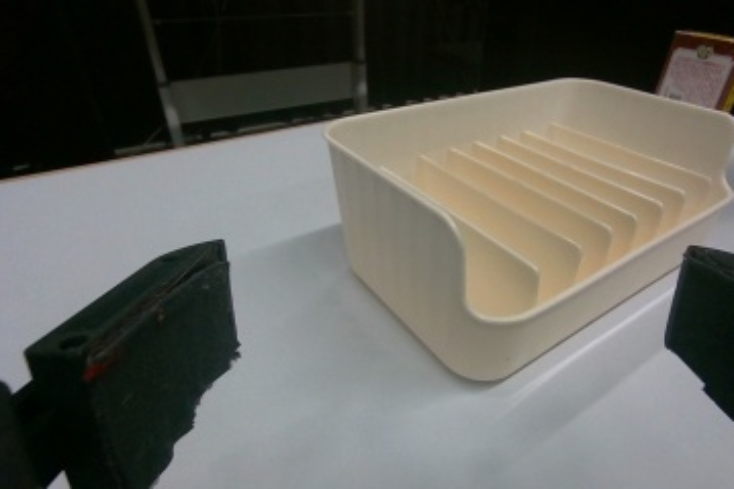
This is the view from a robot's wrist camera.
Input: Horizontal direction for moving the tray at pixel [405, 221] to the box at pixel [710, 66]? (left/right)
A: right
B: left
Output: A
Input: is the tray at pixel [405, 221] down or up from the box at pixel [710, 66] in the frame
A: up
B: down
Output: B
Input: Is the tray at pixel [405, 221] thinner than 10 centimetres in width?
A: No
B: Yes
Output: A
Input: Compared with the tray at pixel [405, 221], is the box at pixel [710, 66] closer to the camera or farther from it?
A: closer
B: farther
Output: B
